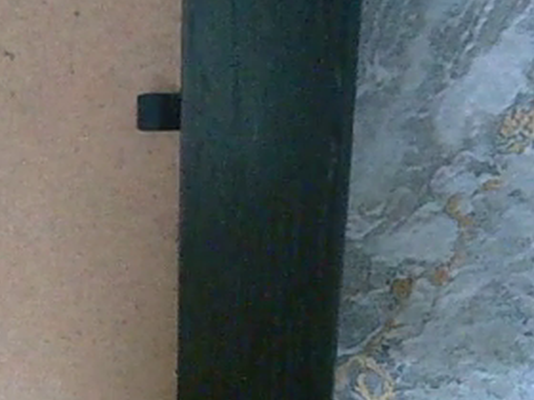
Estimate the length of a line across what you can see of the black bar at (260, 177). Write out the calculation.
True span ≈ 1.8 cm
Opposite edges: (181, 176), (347, 179)
Span in pixels = √((347 − 181)² + (179 − 176)²) = 166 px
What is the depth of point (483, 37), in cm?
9.6
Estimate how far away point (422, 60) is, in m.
0.098
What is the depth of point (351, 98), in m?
0.078
